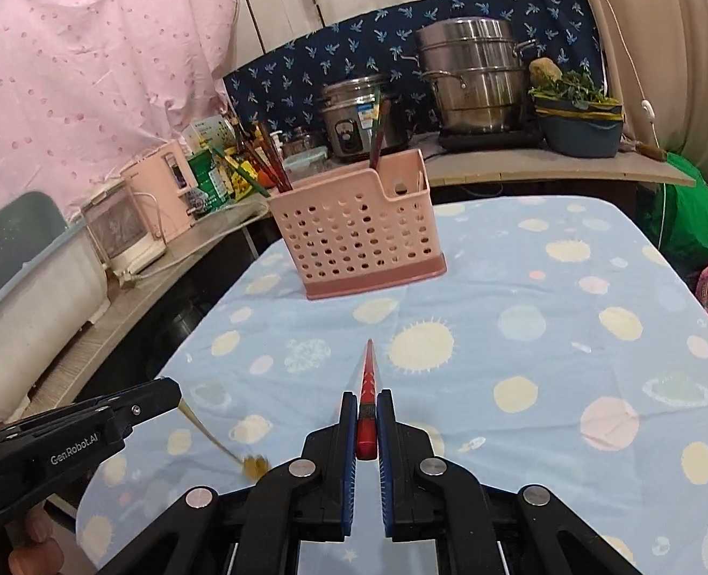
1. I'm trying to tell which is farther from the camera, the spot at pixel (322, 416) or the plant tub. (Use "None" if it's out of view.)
The plant tub is farther.
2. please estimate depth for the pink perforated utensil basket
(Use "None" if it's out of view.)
It's 38.1 centimeters away.
